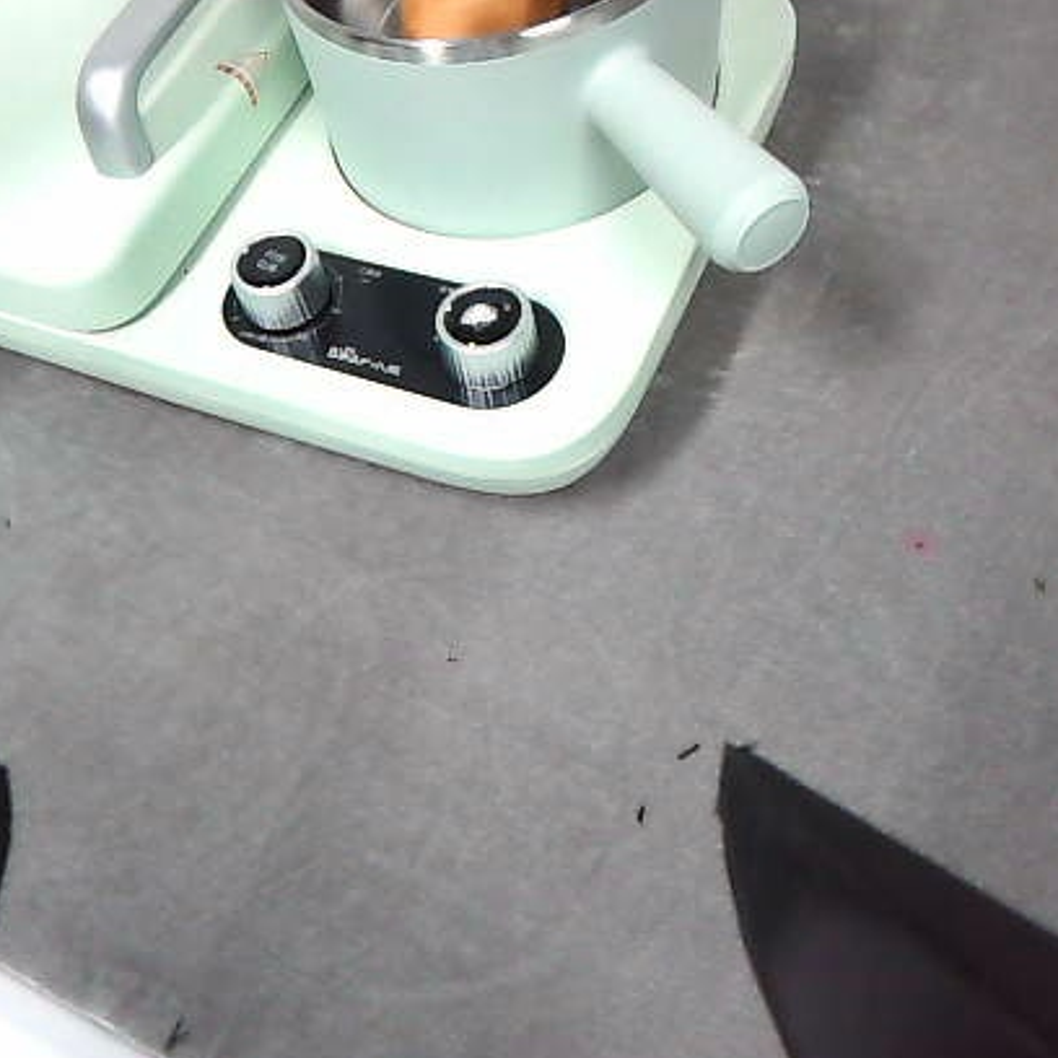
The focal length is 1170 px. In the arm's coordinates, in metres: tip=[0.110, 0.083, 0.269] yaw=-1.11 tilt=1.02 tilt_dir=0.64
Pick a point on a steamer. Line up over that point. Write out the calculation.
Steamer: at (512, 89)
Going straight down, the gripper lands: below the picture
Error right in the picture ~ 0.014 m
Error up in the picture ~ 0.282 m
Picture right, in the arm's axes = (cos(yaw), sin(yaw)) = (cos(-1.11), sin(-1.11)) = (0.445, -0.896)
Picture up, in the arm's axes = (-sin(yaw), cos(yaw)) = (0.896, 0.445)
Move = error right * picture right + error up * picture up = 0.014 * (0.445, -0.896) + 0.282 * (0.896, 0.445) = (0.259, 0.113) m
Target = tip + move = (0.110, 0.083) + (0.259, 0.113) = (0.369, 0.196) m
Distance to move = sqrt(0.259**2 + 0.113**2) = 0.283 m
Lined up to begin with (within 0.02 m)? 0.283 >= 0.02, so no
